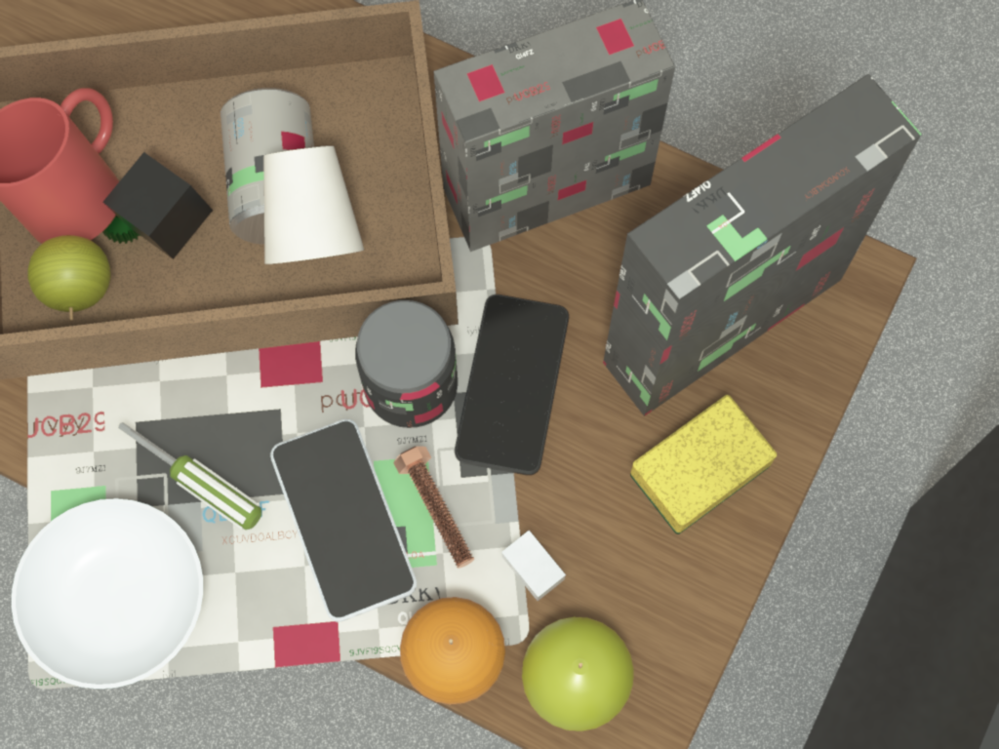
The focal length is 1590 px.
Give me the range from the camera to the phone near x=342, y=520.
125 cm

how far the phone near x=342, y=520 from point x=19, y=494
81 cm

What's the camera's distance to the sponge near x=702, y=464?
123 cm

